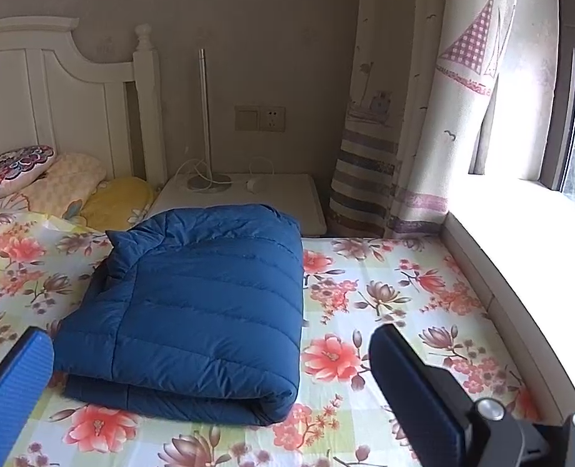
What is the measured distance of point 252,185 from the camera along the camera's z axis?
1252 millimetres

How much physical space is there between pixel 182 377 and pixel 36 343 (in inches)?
9.83

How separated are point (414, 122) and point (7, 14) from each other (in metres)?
1.420

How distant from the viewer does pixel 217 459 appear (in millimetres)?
328

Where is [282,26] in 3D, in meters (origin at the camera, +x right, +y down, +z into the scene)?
(0.009, -0.662, 1.123)

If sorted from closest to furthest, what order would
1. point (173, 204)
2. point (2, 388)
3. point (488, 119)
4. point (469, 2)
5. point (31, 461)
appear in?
point (2, 388) → point (31, 461) → point (469, 2) → point (488, 119) → point (173, 204)

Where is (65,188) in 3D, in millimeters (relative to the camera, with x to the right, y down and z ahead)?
(-684, -140, 1058)

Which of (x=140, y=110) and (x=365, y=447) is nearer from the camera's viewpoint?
(x=365, y=447)

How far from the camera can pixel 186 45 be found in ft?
3.706

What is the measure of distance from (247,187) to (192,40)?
519mm

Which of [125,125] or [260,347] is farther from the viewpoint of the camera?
[125,125]

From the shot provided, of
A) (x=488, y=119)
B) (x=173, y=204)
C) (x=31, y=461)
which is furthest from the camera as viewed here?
(x=173, y=204)

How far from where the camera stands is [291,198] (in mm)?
1197

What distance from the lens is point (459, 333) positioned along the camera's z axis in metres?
0.500

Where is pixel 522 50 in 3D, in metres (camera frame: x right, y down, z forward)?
(0.585, -0.416, 0.723)

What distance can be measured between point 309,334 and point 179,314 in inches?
7.84

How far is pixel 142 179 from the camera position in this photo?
51.95 inches

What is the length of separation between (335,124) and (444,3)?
79.0cm

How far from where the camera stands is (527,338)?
0.427 metres

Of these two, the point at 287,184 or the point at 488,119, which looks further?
the point at 287,184

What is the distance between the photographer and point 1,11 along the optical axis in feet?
3.175

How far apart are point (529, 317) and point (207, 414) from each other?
41.4 centimetres

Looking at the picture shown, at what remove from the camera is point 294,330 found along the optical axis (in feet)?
1.312
